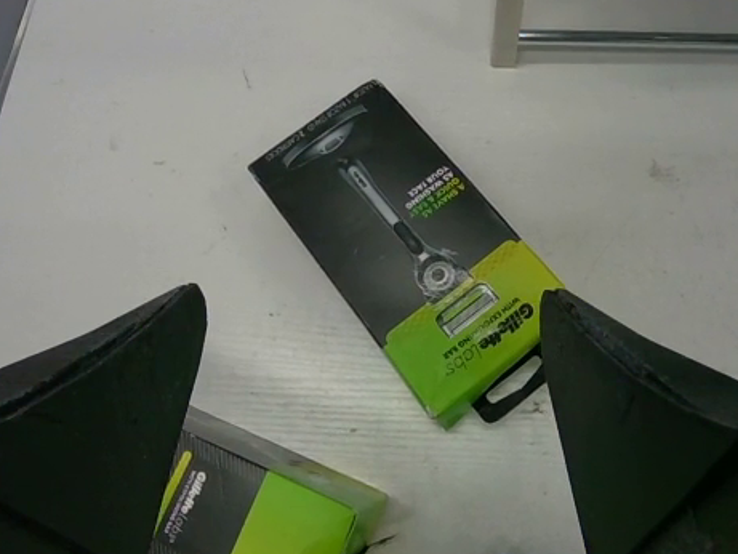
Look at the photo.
* **width (the black-and-lime pack @ [442, 282]):** 0.09m
* **the black-and-lime pack @ [442, 282] length estimate:** 0.20m
* **closer to viewer the black-and-green razor box @ [261, 524] vs the black-and-lime pack @ [442, 282]:** The black-and-green razor box
* **the black-and-lime pack @ [442, 282] → the black-and-green razor box @ [261, 524] length:** 0.15m
